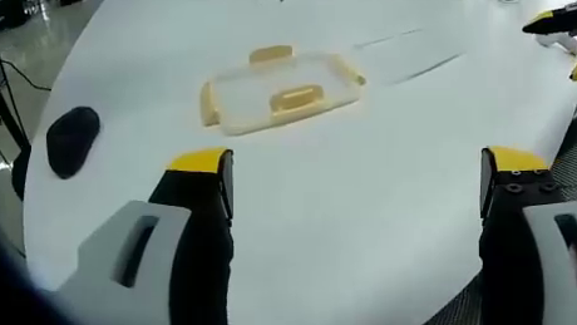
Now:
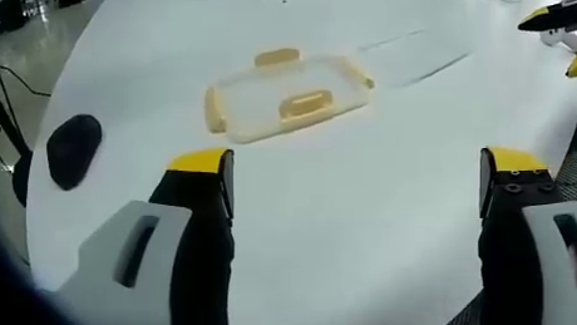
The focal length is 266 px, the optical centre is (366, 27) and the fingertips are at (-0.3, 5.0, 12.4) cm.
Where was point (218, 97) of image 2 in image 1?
[213, 91]
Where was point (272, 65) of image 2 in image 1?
[266, 62]
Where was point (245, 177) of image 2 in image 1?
[241, 173]
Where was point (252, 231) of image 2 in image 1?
[249, 226]
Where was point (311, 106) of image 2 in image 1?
[302, 100]
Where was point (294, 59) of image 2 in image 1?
[287, 56]
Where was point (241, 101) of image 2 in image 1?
[235, 97]
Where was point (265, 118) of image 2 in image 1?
[258, 113]
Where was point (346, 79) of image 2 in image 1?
[337, 76]
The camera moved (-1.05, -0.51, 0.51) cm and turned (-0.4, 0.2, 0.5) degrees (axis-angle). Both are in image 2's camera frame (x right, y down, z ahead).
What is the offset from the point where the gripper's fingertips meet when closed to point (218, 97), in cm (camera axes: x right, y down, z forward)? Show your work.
In image 1: (213, 91)
Lens distortion: too large to triangulate
Depth ≈ 26.7 cm
Right of the camera ≈ -17.2 cm
Down from the camera ≈ 8.1 cm
From the fingertips = (right, down, depth) − fingertips = (-17.2, 8.1, 26.7) − (-0.3, 5.0, 12.4) = (-16.9, 3.1, 14.3) cm
Is that point where the fingertips would close? no
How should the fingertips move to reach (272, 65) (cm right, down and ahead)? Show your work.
In image 1: (266, 62)
Lens distortion: small
With the camera's turn undone = (266, 62) rotated by (0.4, -0.2, -0.5) degrees = (265, 61)
Parallax in x = 265 − 272 = -7 px, too small to triangulate
Depth ≈ 32.7 cm
Right of the camera ≈ -12.1 cm
Down from the camera ≈ 4.9 cm
From the fingertips = (right, down, depth) − fingertips = (-12.1, 4.9, 32.7) − (-0.3, 5.0, 12.4) = (-11.8, -0.1, 20.3) cm
Is that point where the fingertips would close? no
